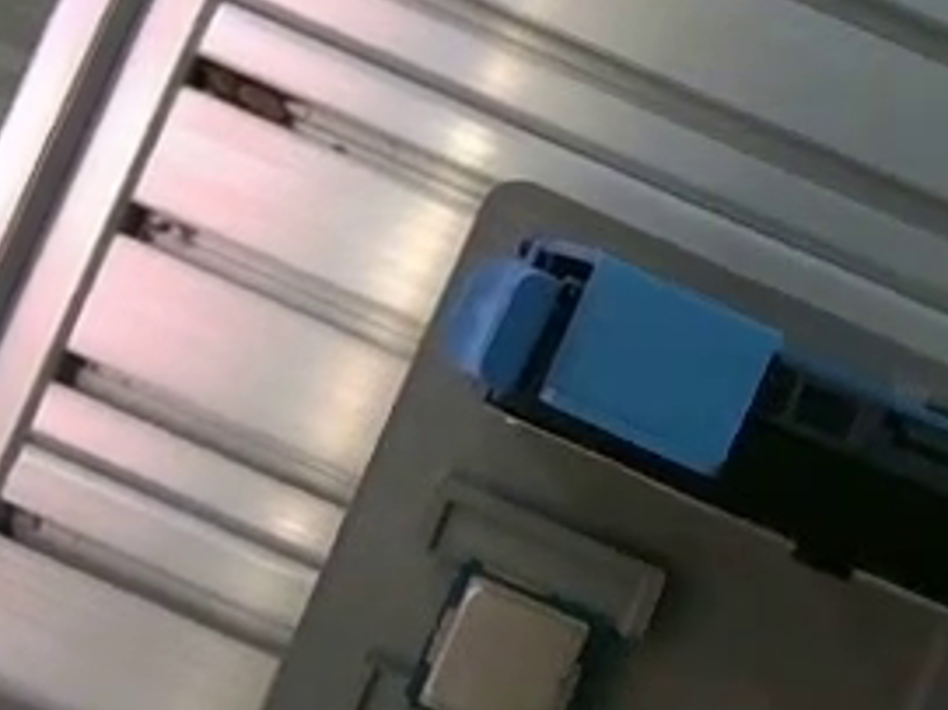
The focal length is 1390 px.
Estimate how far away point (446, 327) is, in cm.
33.4
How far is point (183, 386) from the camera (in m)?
0.34
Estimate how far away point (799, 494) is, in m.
0.19
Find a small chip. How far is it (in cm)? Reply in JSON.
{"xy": [512, 648], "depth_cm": 31.8}
